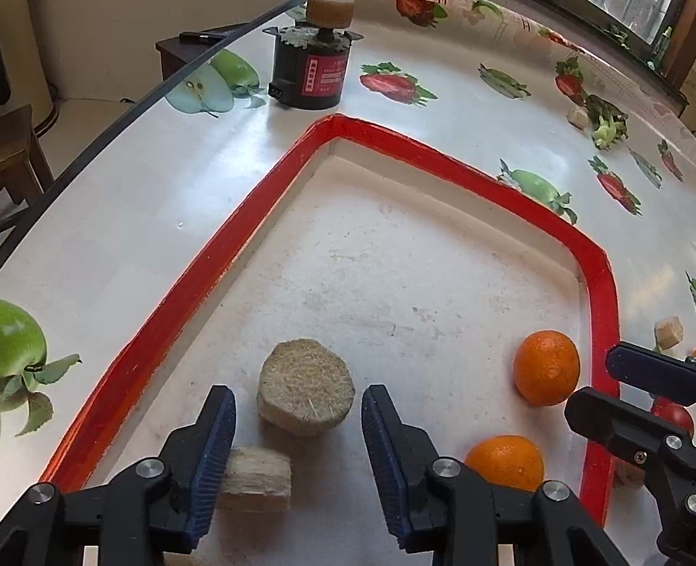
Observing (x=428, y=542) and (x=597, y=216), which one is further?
(x=597, y=216)

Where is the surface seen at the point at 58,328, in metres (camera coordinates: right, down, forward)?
(-0.129, 0.020, 0.133)

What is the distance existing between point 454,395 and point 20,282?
8.23 inches

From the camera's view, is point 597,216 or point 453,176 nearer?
point 453,176

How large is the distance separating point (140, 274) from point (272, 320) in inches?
2.69

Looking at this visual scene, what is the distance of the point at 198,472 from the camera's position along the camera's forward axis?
0.239 ft

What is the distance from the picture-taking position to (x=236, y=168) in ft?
0.713

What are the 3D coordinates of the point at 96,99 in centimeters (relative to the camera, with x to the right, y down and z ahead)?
(-122.8, -95.8, 144.5)

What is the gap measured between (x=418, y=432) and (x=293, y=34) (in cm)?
27.6

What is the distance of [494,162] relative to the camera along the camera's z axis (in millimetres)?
288

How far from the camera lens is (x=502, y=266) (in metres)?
0.217

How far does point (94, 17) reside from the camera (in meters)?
1.055

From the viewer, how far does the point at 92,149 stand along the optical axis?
0.588 feet

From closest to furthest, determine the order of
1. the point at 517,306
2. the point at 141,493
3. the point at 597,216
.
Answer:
the point at 141,493
the point at 517,306
the point at 597,216

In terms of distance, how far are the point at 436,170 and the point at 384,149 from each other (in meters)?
0.034

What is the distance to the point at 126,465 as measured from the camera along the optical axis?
0.115 m

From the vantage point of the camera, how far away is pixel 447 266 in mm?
206
